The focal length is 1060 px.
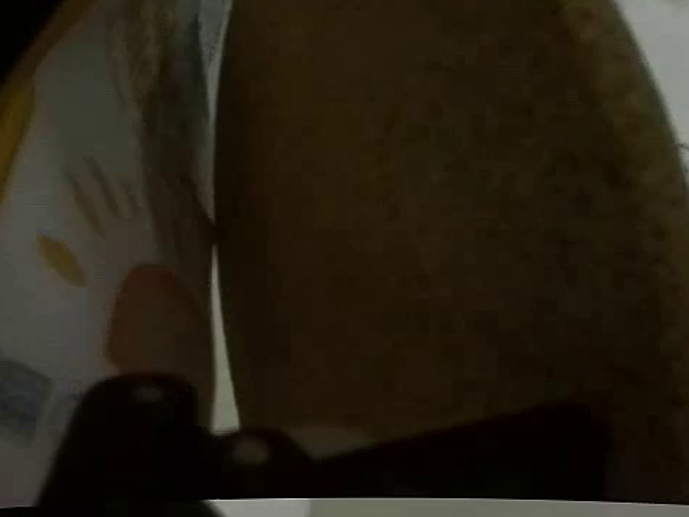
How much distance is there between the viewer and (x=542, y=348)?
5.18 inches

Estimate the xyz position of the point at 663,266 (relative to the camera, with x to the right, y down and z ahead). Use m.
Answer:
(0.035, 0.001, 0.117)

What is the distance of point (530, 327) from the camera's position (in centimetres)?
13.3

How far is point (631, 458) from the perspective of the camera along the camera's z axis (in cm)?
12.7

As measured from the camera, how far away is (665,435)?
123 mm

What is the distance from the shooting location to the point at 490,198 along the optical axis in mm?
137

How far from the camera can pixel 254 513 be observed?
107 mm

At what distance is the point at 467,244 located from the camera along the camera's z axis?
0.14 meters

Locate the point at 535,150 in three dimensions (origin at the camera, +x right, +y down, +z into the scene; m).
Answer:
(0.023, -0.013, 0.129)

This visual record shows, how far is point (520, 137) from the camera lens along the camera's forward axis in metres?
0.13

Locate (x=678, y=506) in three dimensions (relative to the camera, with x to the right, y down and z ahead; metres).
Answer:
(0.035, 0.026, 0.110)

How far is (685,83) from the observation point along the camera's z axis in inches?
23.25
